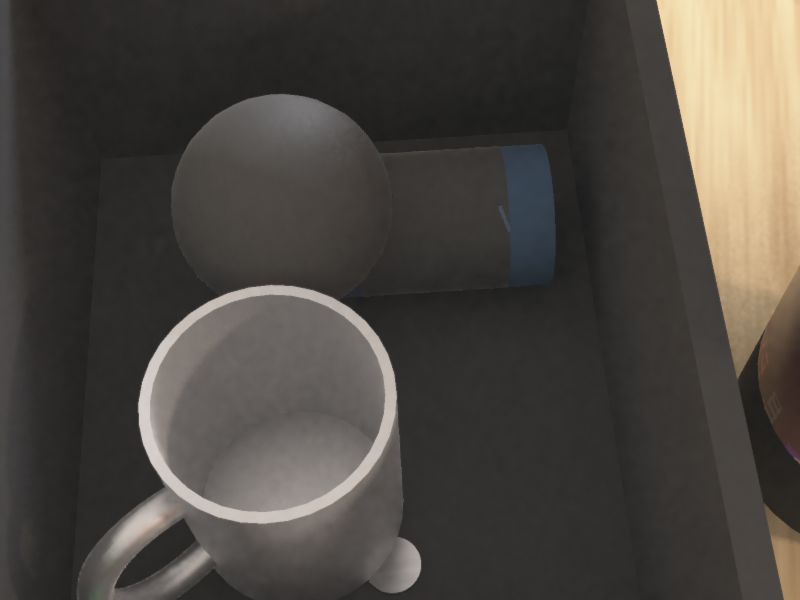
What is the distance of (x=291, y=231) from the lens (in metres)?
0.330

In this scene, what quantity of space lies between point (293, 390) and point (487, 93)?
0.137 metres

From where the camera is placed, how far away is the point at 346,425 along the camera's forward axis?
0.403m

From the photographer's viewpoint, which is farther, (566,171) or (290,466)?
(566,171)

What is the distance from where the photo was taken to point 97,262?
44.2cm

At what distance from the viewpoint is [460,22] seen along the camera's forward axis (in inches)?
16.04

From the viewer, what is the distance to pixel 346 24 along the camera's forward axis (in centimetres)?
40.5

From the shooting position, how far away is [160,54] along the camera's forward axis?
0.413 metres

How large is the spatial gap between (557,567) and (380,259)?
0.116 metres

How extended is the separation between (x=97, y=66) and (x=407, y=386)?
15.6 centimetres

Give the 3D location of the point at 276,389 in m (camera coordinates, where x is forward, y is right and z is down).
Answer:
(0.388, -0.040, 0.029)

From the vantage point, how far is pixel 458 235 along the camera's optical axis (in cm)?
39.5

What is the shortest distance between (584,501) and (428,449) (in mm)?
55

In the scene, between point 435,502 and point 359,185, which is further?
point 435,502

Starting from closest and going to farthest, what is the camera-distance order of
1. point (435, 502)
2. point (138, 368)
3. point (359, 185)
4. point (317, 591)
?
point (359, 185)
point (317, 591)
point (435, 502)
point (138, 368)

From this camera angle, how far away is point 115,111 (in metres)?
0.439

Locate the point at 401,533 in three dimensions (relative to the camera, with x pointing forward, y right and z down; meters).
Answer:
(0.391, 0.000, 0.077)

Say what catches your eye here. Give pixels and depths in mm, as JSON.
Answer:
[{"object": "ball", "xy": [281, 198], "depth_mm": 329}, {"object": "coin", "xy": [398, 569], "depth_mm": 383}]
